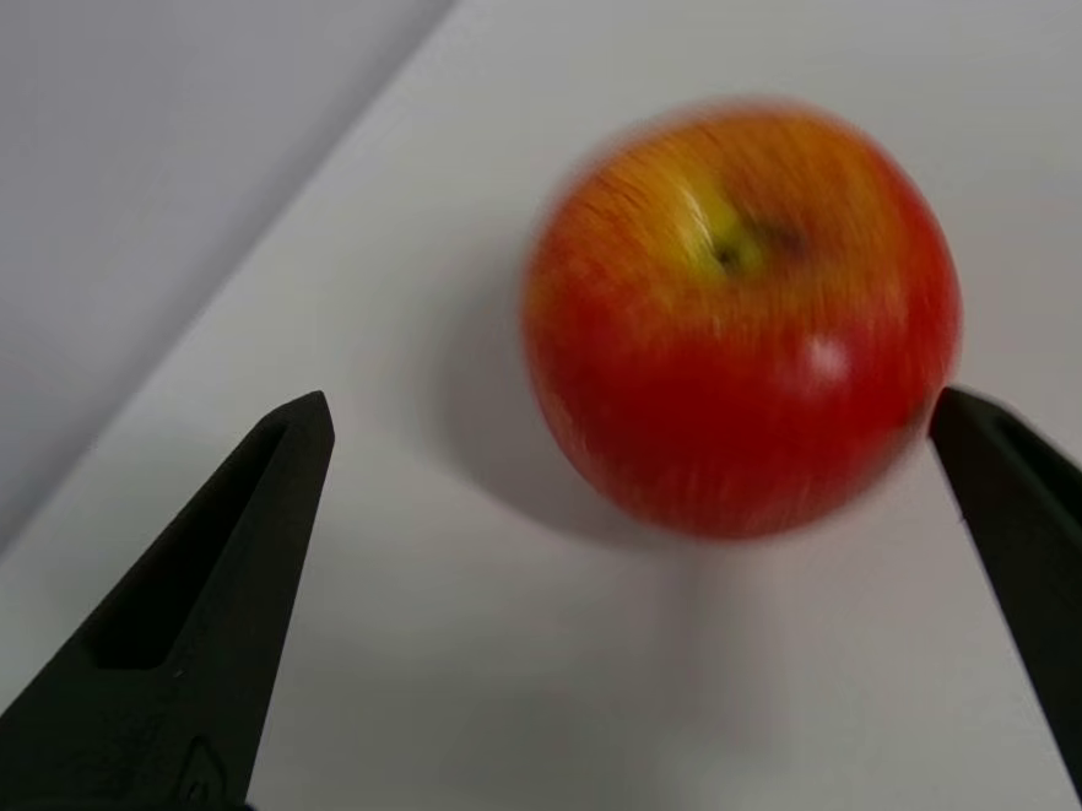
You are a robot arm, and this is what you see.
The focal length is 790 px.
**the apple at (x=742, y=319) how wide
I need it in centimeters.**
Around 8.1 cm

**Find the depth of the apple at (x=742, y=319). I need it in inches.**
Around 5.3 in

